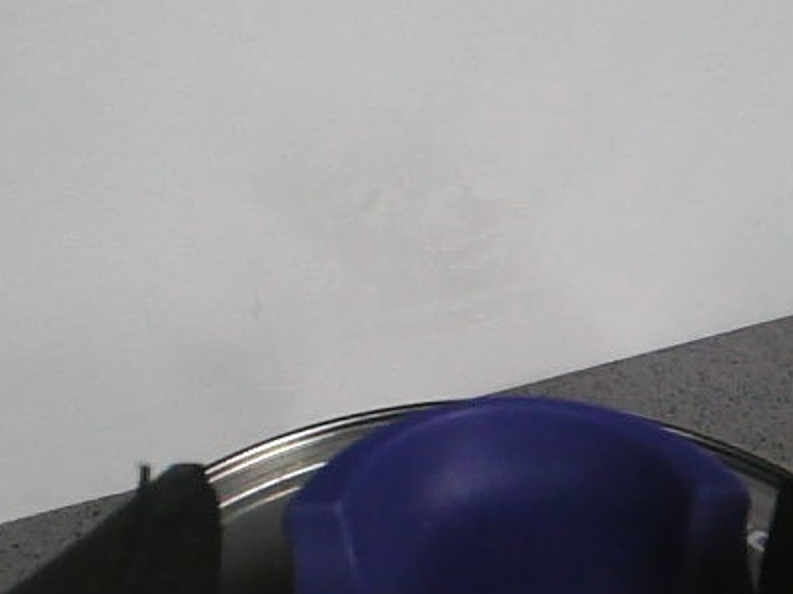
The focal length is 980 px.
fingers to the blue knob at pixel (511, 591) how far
8 mm
